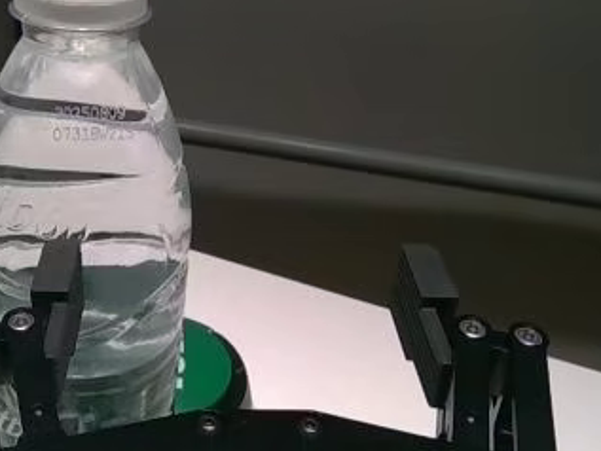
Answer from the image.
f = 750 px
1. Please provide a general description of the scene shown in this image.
A clear plastic bottle stands on the left near a round green object with a dark rim, beside a white surface. The black jaws of an open gripper extend into the lower part of the view. The background is dark and plain, crossed by a dark horizontal bar or edge.
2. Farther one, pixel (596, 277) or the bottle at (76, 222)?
Pixel (596, 277) is the more distant one.
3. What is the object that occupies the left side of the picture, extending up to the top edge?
It is a transparent plastic bottle.
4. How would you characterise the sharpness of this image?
Slightly soft, with limited fine detail.
